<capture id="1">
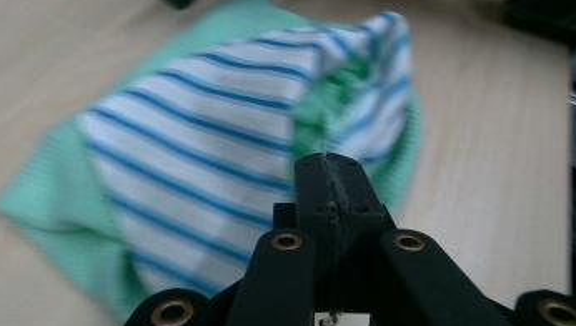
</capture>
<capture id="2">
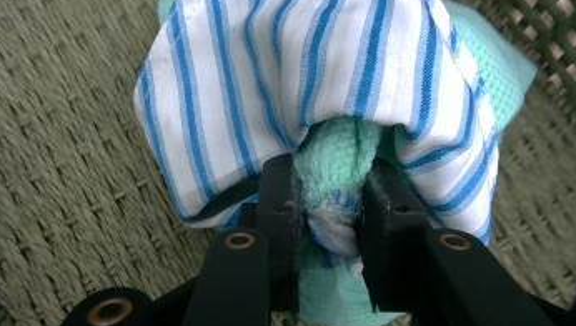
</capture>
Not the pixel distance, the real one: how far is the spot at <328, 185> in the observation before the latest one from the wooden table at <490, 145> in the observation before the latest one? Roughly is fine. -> 15 centimetres
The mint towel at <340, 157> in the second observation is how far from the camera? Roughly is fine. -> 9 centimetres
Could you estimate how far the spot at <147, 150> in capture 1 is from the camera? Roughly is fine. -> 15 centimetres
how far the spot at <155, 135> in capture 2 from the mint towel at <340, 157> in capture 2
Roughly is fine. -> 5 centimetres
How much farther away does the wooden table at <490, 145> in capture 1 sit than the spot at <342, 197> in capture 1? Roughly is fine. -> 11 centimetres
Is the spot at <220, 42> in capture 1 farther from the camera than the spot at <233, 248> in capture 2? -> yes
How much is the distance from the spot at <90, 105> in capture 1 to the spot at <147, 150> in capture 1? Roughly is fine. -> 5 centimetres
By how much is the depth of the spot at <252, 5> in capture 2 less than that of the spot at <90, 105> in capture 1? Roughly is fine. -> 8 centimetres
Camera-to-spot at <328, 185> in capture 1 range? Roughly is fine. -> 9 centimetres
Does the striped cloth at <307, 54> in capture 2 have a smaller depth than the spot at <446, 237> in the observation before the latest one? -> yes
